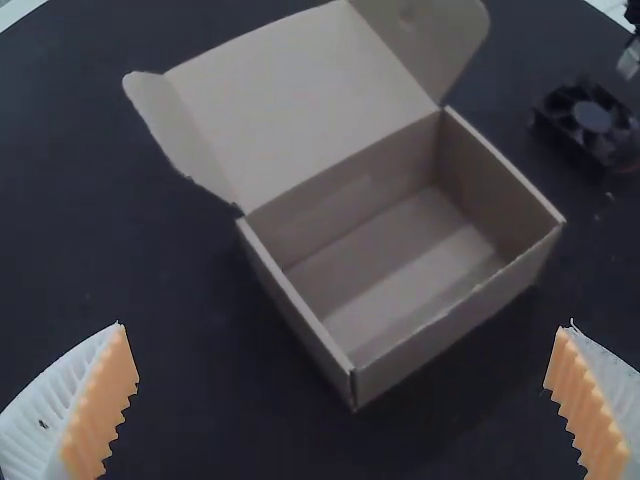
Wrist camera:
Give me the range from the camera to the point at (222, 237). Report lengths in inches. 17.4
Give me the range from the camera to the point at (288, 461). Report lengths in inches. 13.7
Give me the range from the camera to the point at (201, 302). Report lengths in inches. 16.3
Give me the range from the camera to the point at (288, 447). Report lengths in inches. 13.9
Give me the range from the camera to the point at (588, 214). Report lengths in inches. 17.4
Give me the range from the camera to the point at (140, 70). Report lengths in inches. 22.3
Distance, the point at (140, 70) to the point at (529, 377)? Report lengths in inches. 20.2
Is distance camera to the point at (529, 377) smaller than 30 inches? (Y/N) Y
